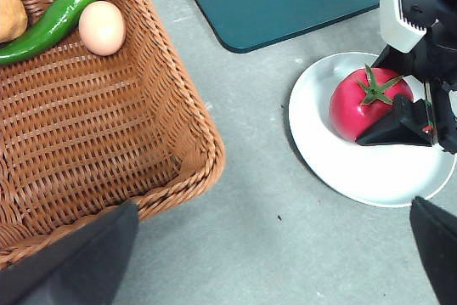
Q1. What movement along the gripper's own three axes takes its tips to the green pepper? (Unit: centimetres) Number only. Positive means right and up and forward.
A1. [-22, 4, 29]

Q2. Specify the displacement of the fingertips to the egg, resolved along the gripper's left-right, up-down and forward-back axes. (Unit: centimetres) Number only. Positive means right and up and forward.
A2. [-17, 2, 28]

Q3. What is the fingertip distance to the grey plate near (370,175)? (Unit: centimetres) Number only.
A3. 29

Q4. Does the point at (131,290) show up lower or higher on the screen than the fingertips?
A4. lower

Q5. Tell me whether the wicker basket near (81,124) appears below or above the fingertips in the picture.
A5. above

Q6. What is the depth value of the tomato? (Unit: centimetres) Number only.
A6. 37

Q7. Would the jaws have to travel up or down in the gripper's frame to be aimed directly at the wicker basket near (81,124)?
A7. down

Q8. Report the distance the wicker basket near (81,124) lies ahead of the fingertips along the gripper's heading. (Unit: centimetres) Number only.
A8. 23

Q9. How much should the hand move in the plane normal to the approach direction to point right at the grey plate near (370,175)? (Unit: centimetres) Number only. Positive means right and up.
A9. [10, -12]

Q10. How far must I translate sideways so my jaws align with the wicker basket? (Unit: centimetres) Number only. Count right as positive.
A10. -18

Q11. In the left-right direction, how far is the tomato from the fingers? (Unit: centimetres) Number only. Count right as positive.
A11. 8

